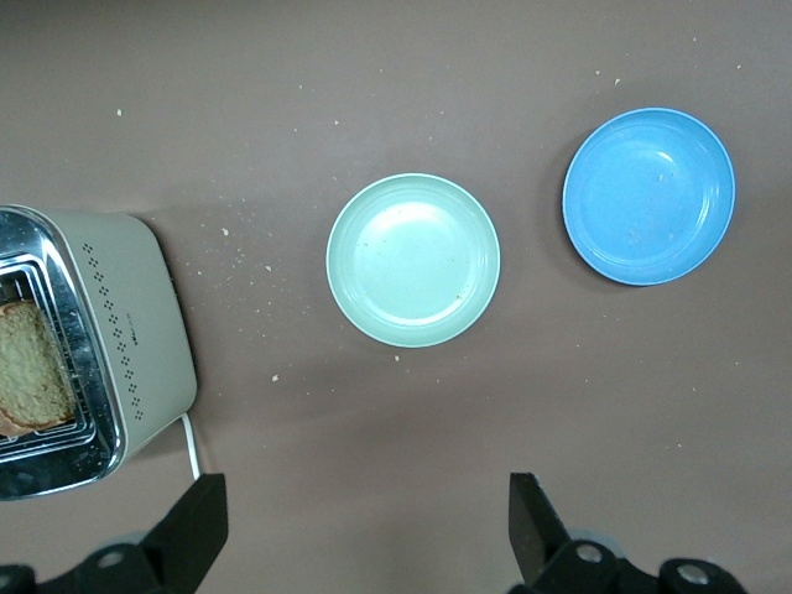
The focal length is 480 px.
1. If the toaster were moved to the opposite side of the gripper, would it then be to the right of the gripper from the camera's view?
yes
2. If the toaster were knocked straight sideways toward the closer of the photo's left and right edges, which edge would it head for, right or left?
left
